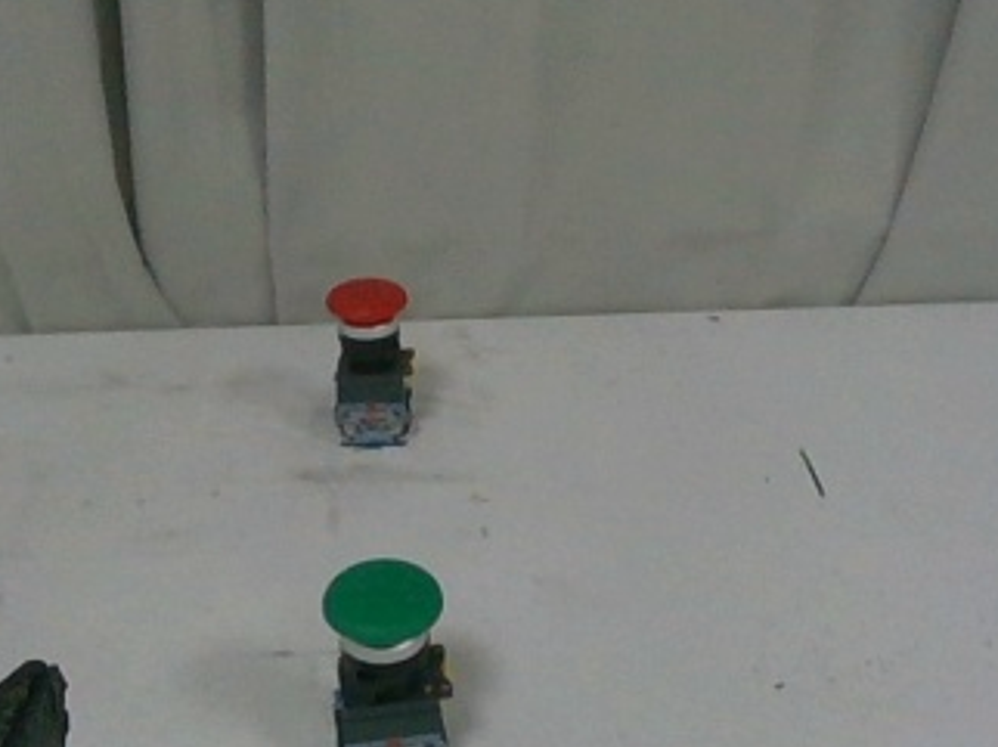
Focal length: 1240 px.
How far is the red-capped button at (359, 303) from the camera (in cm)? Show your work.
Actual size ≈ 3.7 cm
Endpoints: (326, 303), (407, 303)
Apparent size = 407 − 326 = 81 px
Depth = focal length × actual size / apparent size = 1240 × 3.7 / 81 = 56.6 cm
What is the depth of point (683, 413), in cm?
62.2
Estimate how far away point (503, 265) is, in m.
0.685
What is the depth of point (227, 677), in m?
0.470
